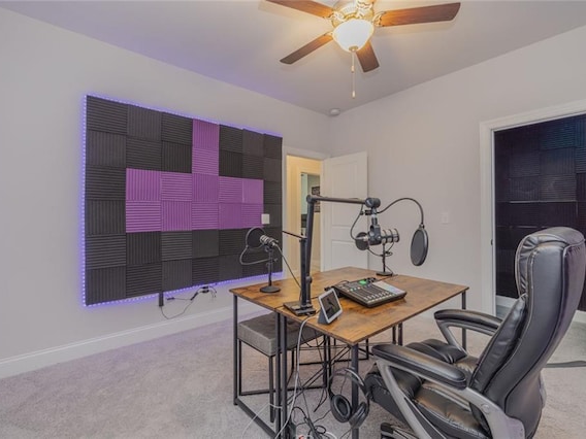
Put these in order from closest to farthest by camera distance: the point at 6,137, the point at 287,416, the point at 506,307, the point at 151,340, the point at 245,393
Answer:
the point at 287,416 → the point at 245,393 → the point at 6,137 → the point at 151,340 → the point at 506,307

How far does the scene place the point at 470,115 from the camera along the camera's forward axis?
3077 mm

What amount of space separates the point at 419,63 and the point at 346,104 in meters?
1.24

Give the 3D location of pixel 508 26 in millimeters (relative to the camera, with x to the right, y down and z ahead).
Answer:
(1798, -1615, 2381)

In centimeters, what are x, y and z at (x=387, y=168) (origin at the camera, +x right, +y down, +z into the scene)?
(126, -68, 384)

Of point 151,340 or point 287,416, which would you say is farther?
point 151,340

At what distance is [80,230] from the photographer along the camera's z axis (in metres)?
2.55

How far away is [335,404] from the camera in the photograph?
120 cm

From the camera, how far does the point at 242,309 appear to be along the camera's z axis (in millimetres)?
3550

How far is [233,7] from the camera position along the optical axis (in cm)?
218

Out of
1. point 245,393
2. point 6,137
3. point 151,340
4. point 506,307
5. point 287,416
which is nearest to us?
point 287,416

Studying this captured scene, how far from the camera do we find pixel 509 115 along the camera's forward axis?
2.80 m

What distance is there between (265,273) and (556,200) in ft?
12.2

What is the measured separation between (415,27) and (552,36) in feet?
4.28

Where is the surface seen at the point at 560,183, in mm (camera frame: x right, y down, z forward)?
(3279, -436, 3475)

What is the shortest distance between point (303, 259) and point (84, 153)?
7.61 ft

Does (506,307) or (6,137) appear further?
(506,307)

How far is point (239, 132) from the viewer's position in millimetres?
3505

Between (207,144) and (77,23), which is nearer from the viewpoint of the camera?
(77,23)

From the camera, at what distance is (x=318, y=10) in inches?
67.8

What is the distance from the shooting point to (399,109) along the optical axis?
366 centimetres

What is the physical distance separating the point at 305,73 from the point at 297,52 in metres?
1.11

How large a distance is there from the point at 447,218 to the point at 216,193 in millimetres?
2648
